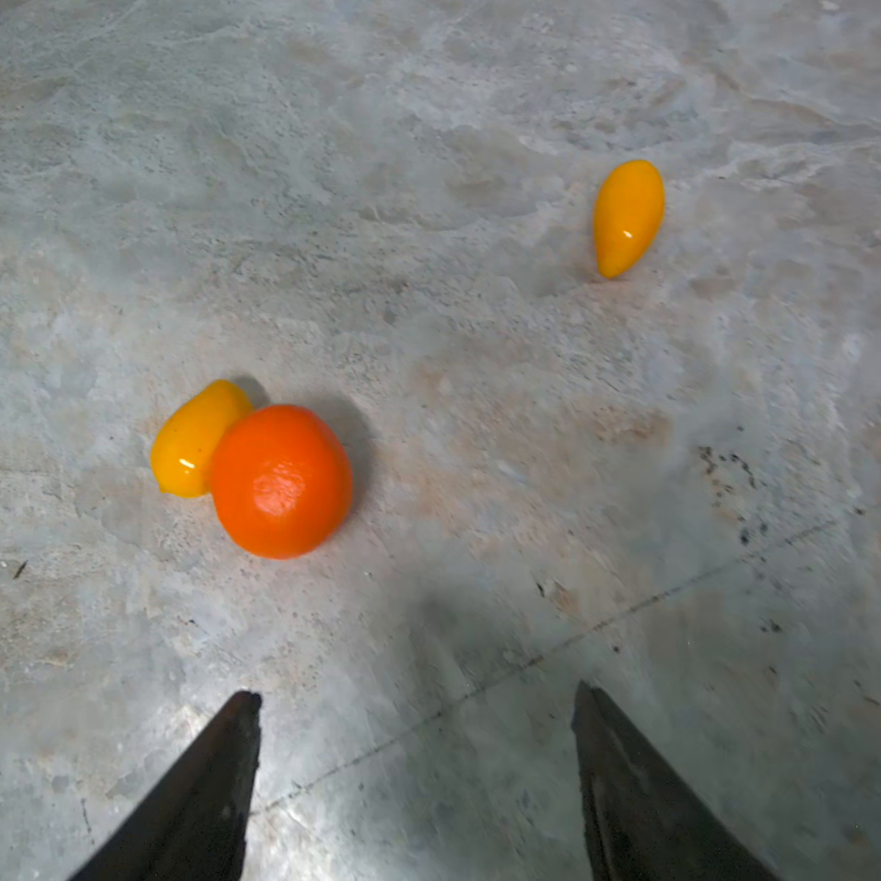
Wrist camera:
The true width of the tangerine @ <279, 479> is 0.04 meters.
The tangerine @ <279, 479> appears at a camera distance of 0.14 meters.
